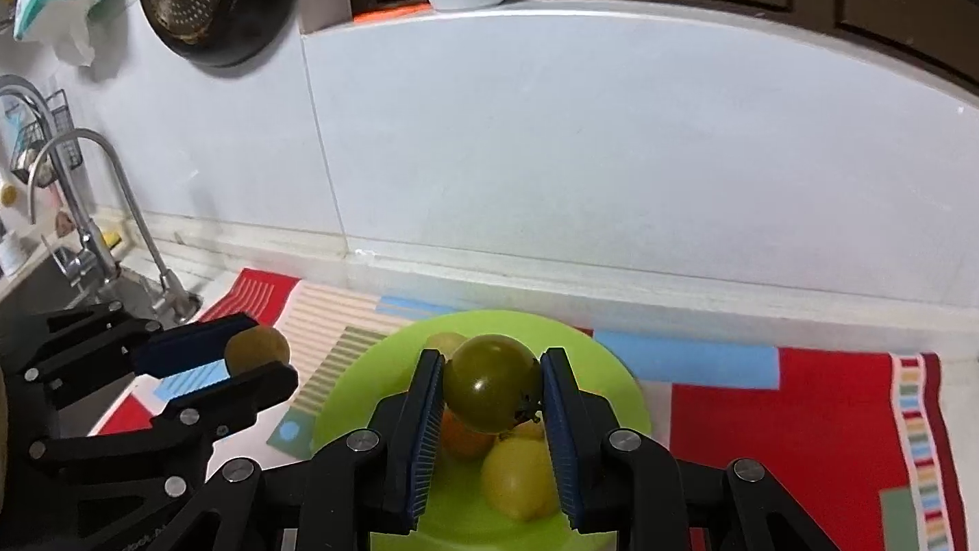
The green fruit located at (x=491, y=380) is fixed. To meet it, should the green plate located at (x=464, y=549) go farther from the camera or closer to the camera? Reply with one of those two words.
closer
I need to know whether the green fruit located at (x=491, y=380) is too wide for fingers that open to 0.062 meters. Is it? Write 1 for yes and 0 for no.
0
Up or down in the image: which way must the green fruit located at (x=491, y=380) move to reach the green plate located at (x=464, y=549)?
down
